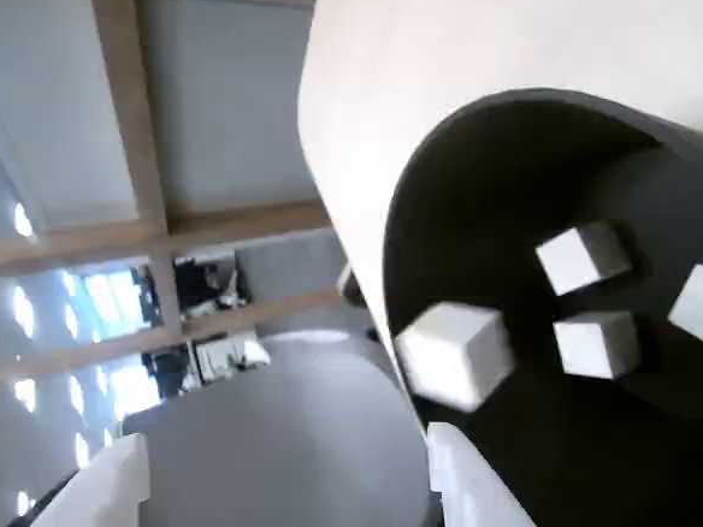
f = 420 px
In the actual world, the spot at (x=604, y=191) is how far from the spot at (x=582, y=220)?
1.6 cm.
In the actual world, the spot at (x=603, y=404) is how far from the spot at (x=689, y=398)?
3.2 cm.
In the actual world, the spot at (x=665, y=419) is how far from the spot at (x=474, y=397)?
8.1 cm.
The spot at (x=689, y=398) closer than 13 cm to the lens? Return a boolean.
False
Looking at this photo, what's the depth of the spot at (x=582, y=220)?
19.8 cm.
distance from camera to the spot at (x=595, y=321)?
18.6 cm.
